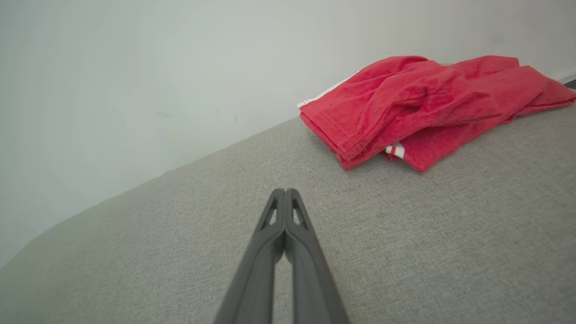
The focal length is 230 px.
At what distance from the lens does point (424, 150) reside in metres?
0.20

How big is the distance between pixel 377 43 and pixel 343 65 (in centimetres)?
8.9

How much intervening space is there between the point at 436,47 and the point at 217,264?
0.65m

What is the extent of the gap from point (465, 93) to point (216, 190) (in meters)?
0.28

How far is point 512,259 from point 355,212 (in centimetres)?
10.1

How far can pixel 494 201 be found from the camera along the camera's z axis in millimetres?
159

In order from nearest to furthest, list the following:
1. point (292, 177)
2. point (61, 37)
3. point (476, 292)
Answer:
point (476, 292) < point (292, 177) < point (61, 37)

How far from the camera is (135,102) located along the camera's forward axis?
53.5 centimetres

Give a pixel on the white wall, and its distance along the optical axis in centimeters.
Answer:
(132, 66), 49.3 centimeters

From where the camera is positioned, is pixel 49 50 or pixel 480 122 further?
pixel 49 50

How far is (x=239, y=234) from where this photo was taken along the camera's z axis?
0.22 m

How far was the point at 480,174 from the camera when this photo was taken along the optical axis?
7.03 inches

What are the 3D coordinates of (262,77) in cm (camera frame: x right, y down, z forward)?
(-5.9, -19.8, 53.1)

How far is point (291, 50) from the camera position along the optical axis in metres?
0.50

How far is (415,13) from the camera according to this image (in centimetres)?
49.0

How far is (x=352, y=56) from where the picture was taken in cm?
52.5

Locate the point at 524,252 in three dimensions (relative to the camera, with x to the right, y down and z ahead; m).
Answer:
(0.144, 0.055, 0.131)

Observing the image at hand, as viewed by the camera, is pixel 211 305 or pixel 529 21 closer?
pixel 211 305
